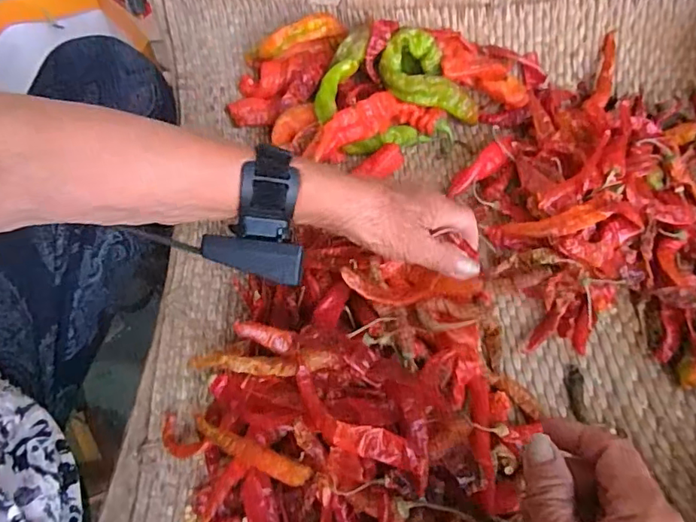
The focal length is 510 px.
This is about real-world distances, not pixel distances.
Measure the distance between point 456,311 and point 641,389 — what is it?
0.172m

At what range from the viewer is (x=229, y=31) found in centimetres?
54.3

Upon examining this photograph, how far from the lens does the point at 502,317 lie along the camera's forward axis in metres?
0.428

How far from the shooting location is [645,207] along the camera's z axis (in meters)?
0.437

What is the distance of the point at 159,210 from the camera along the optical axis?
1.055 ft

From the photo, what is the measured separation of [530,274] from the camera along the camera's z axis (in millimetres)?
420

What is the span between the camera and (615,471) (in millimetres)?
230

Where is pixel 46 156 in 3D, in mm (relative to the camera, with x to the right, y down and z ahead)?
(-164, -57, 277)

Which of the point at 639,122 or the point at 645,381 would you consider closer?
the point at 645,381

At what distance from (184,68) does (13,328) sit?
11.54 inches

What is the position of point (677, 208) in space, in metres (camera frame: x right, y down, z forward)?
(0.285, -0.045, 0.440)

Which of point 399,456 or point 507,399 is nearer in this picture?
point 399,456

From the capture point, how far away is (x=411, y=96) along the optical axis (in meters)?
0.492

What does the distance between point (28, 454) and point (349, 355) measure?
0.202m

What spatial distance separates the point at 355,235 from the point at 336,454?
14.0cm

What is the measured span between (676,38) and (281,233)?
0.502 m

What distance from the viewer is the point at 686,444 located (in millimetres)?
387

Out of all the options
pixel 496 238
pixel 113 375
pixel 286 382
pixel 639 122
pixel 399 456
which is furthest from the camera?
pixel 113 375

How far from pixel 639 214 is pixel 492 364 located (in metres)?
0.187

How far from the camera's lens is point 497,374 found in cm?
39.9

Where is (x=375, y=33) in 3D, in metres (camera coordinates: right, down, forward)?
(0.026, -0.220, 0.493)

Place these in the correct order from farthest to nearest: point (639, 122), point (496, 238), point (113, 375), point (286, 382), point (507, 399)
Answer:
point (113, 375) → point (639, 122) → point (496, 238) → point (507, 399) → point (286, 382)

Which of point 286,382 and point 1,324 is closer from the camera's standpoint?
point 286,382
